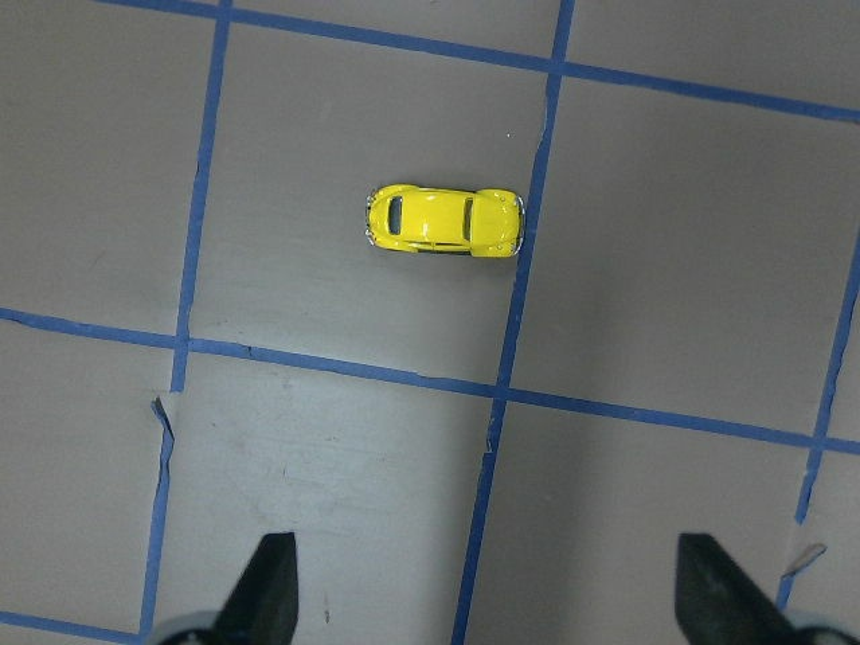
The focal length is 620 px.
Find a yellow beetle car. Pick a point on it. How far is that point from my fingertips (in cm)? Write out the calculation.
Where the fingertips would meet: at (482, 548), depth ≈ 16.0 cm
Yellow beetle car: at (410, 218), depth ≈ 42.3 cm
Forward = object depth − fingertip depth = 42.3 − 16.0 = 26.3 cm
Right of the fingertips ≈ -2.8 cm
Down from the fingertips ≈ -13.0 cm
Straight-line distance = √(forward² + right² + down²) = √(26.3² + (-2.8)² + (-13.0)²) = 29.5 cm
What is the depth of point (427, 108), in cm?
45.0
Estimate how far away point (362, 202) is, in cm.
45.7
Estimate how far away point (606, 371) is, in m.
0.47
